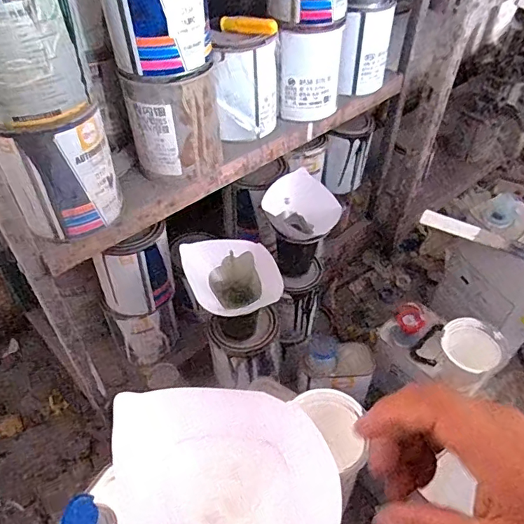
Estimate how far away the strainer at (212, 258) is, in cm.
60.8
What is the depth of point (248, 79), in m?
0.581
